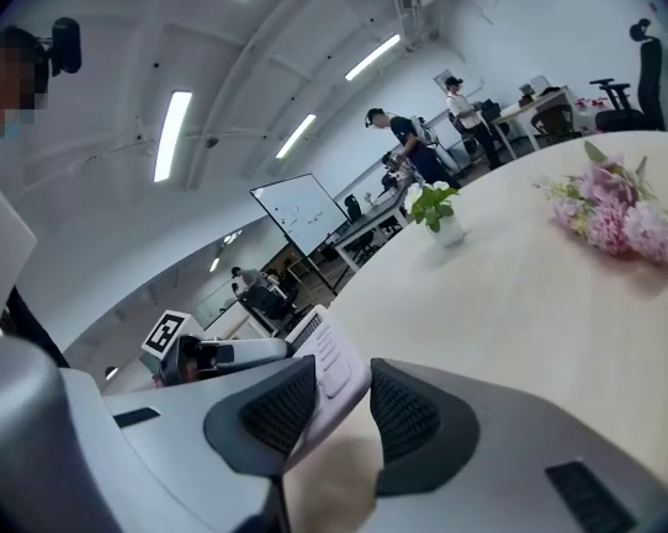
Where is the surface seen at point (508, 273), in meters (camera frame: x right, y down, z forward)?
(0.248, 0.011, 0.205)

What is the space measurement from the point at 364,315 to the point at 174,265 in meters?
3.823

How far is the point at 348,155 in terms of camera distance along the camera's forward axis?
4.643m

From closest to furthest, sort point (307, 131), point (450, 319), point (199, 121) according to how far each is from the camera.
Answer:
point (450, 319)
point (199, 121)
point (307, 131)

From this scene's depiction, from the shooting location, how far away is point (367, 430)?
0.584 feet

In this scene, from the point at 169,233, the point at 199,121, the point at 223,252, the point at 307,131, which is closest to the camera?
the point at 199,121

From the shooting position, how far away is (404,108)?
355.6 cm

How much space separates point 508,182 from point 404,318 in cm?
50.5

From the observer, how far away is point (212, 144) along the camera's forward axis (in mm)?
2129

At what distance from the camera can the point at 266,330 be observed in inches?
133.57

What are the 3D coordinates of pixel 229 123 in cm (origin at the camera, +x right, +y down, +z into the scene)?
(-194.9, -263.8, 271.2)

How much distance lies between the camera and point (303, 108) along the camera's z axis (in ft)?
11.685

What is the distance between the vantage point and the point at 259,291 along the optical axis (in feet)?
11.044

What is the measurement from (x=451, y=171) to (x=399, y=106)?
10.437 ft

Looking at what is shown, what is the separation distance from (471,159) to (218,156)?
575.0cm

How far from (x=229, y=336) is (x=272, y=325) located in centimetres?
159.6

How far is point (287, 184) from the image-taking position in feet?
7.383

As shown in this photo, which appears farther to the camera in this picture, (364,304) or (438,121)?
(438,121)

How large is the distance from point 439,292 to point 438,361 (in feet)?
0.446

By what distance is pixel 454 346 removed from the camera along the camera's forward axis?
195 millimetres

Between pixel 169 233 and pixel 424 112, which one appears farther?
pixel 424 112

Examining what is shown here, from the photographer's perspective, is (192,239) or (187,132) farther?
(192,239)

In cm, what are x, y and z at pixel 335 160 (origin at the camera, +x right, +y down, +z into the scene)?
(3.5, -297.6, 481.7)
